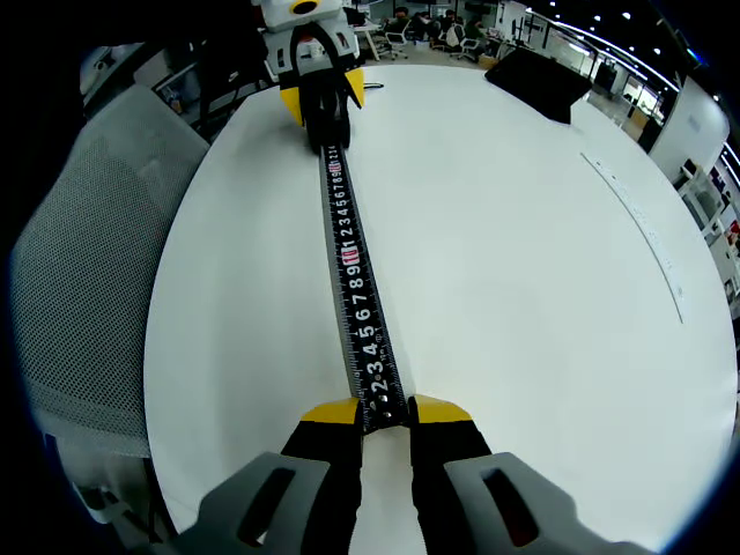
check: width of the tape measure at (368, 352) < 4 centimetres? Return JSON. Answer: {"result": true}
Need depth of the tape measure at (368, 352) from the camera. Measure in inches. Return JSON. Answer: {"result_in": 5.2}
